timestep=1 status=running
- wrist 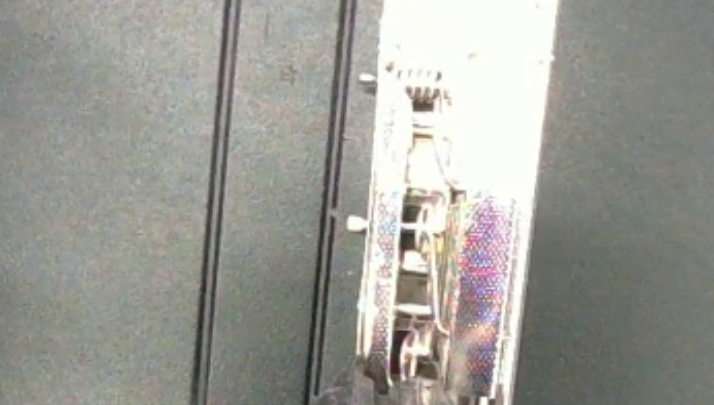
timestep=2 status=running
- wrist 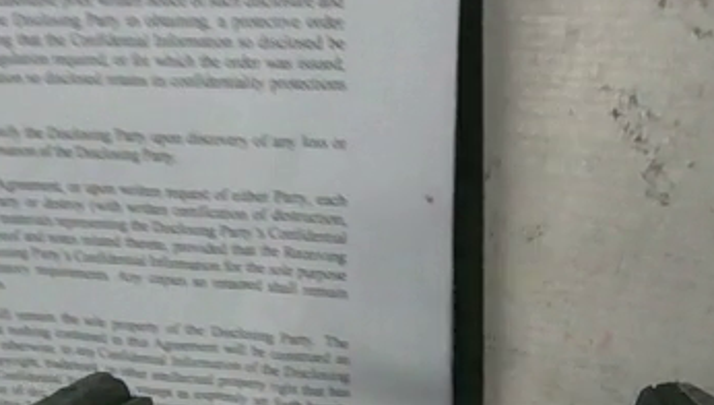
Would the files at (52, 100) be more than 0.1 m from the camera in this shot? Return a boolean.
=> true
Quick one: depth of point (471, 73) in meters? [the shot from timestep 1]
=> around 0.152 m
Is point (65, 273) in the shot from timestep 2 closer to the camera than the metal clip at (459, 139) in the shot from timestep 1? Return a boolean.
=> false
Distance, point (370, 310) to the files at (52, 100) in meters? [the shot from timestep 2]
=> around 0.101 m
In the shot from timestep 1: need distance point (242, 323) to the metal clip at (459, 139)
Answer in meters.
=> around 0.050 m
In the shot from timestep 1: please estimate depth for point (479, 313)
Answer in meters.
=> around 0.151 m
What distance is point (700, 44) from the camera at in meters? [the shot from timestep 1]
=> around 0.156 m
